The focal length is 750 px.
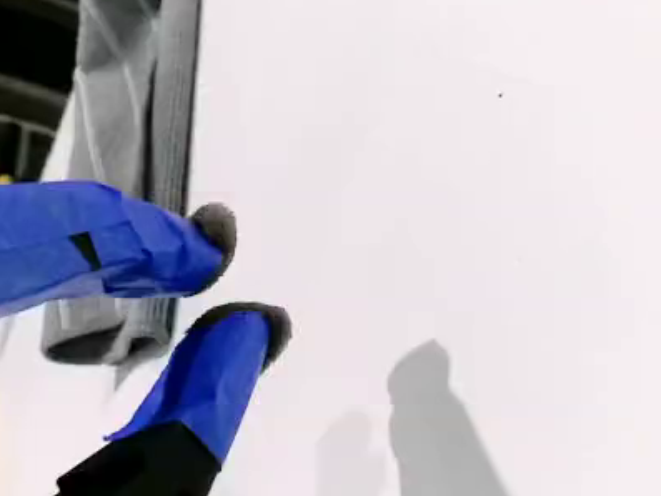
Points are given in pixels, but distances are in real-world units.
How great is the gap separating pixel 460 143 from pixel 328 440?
7.3cm

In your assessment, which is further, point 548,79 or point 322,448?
point 322,448

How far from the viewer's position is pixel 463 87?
156 millimetres

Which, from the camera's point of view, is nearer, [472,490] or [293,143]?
[472,490]

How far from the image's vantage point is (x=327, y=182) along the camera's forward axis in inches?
7.77

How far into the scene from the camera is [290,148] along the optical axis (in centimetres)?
22.2

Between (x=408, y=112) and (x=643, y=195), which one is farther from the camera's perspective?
(x=408, y=112)

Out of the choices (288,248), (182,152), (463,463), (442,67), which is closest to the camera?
(463,463)

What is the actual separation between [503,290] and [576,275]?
0.016 metres

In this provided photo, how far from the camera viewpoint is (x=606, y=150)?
0.120 m

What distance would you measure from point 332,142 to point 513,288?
0.273ft

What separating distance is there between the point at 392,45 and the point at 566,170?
0.073 metres

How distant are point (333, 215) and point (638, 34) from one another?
0.294 feet

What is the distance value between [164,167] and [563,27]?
0.211m

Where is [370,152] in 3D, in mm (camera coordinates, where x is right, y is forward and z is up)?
(10, 181, 23)

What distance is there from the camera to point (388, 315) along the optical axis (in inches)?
6.34

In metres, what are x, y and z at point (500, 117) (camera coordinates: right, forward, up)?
(0.032, 0.144, 0.025)

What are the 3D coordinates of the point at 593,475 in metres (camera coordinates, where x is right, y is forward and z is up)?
(0.038, 0.109, -0.033)

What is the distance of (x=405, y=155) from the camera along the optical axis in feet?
0.552

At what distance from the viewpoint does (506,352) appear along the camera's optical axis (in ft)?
0.423

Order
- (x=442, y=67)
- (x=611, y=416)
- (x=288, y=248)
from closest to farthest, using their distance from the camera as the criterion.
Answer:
1. (x=611, y=416)
2. (x=442, y=67)
3. (x=288, y=248)

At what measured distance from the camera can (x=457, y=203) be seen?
0.149 metres

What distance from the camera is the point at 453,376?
0.457ft
